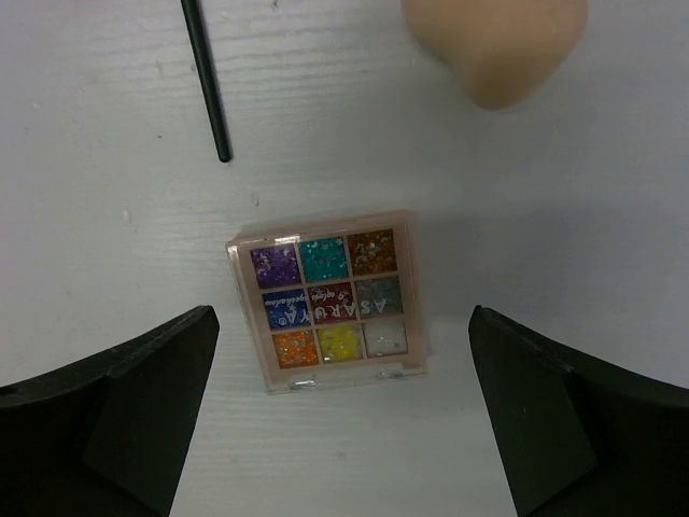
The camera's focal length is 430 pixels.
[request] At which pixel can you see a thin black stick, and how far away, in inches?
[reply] x=206, y=81, 6in
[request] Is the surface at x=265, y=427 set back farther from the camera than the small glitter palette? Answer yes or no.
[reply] Yes.
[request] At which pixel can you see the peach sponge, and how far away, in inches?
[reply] x=495, y=44, 5in
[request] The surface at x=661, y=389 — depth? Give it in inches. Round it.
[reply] 3in.
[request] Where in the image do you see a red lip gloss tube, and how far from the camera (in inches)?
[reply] This photo doesn't show any red lip gloss tube.
